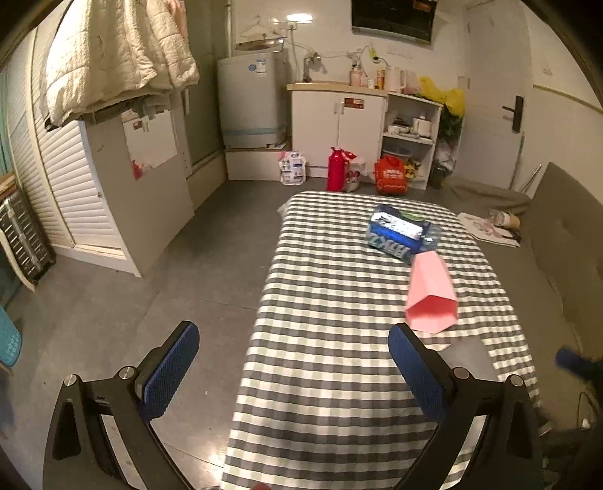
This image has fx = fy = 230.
Question: Need to know if the red flask located at (x=335, y=170) is further from the camera than the cup located at (x=431, y=289).
Answer: yes

Question: How much is the distance from the cup located at (x=431, y=289) to the red flask located at (x=335, y=170)?
Answer: approx. 1392 mm

Question: What distance is point (x=146, y=105) from the camera at?
Answer: approx. 744 mm

Question: Quick one: depth of point (x=303, y=121)?
Answer: approx. 1583 mm

Question: What's the camera depth reading for point (x=433, y=364)?
Answer: approx. 70 mm

Question: Which is the far one, point (x=407, y=439) or point (x=350, y=305)?
Answer: point (x=350, y=305)

Question: distance from point (x=227, y=439) to point (x=407, y=439)?
Answer: approx. 601 mm

Question: Where along the depth axis is point (x=469, y=208), counting from the camera?
Answer: approx. 842 mm

